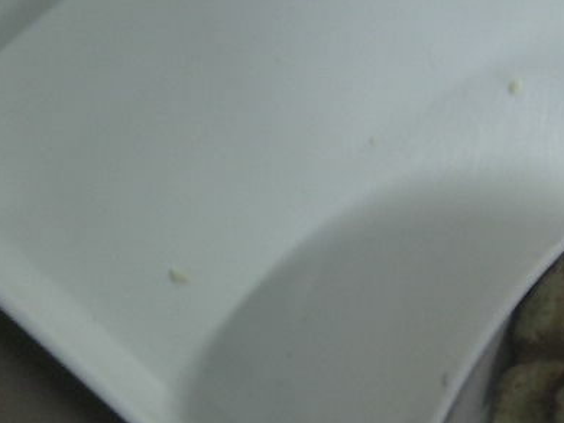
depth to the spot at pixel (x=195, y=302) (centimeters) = 16.2
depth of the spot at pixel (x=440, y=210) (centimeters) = 18.5
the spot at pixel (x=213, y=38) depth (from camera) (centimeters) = 16.6
